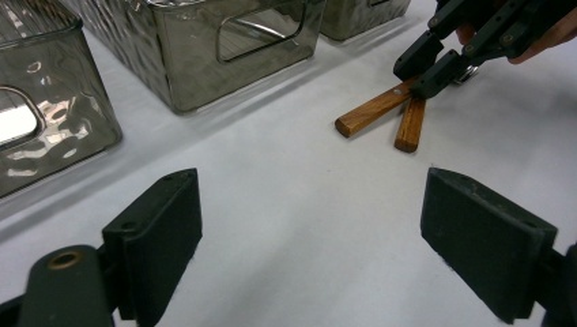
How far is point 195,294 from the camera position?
139mm

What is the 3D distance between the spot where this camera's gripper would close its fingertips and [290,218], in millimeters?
64

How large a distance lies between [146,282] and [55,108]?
0.419 feet

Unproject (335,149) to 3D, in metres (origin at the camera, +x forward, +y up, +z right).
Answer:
(0.212, 0.010, 0.034)

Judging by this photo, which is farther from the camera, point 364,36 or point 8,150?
point 364,36

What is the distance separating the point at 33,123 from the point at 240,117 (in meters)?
0.12

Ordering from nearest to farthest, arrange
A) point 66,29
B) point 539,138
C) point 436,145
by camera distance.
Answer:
point 66,29 < point 436,145 < point 539,138

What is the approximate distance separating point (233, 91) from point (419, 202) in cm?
15.8

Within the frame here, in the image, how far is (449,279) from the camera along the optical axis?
0.529 feet

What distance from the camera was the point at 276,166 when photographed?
195mm

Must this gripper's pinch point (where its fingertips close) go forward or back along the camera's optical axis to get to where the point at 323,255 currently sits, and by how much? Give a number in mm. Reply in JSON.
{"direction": "forward", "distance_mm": 47}

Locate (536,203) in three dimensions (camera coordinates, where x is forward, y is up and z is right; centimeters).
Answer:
(20.5, -2.8, 17.4)

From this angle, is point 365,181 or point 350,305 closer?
point 350,305

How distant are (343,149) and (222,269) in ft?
0.38

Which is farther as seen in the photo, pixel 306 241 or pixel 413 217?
pixel 413 217

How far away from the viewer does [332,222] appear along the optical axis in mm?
174

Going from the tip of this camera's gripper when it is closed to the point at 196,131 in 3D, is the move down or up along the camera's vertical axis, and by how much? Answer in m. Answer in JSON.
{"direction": "up", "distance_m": 0.030}

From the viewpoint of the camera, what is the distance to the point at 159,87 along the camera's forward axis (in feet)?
0.67

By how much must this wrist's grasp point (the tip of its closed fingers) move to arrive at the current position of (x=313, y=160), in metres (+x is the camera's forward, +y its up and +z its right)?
(0.089, 0.010, 0.008)

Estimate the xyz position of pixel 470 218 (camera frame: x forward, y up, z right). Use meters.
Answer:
(0.074, -0.014, 0.046)

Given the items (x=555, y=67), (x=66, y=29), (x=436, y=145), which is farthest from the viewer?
(x=555, y=67)

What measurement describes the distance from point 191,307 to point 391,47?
31.2 centimetres

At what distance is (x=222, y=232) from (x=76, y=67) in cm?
10.8

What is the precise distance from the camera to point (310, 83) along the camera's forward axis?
0.847 ft

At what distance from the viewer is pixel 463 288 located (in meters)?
0.16

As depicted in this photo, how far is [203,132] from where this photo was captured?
205mm

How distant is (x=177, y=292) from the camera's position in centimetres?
13.9
